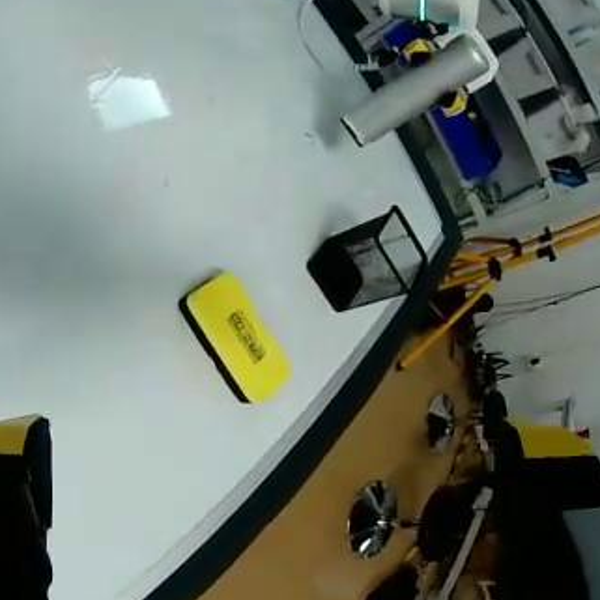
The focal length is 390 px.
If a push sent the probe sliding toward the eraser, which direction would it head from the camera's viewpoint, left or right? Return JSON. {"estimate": "left"}
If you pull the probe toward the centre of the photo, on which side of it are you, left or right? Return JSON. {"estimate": "left"}
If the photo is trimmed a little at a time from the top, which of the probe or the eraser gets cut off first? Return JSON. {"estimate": "the probe"}
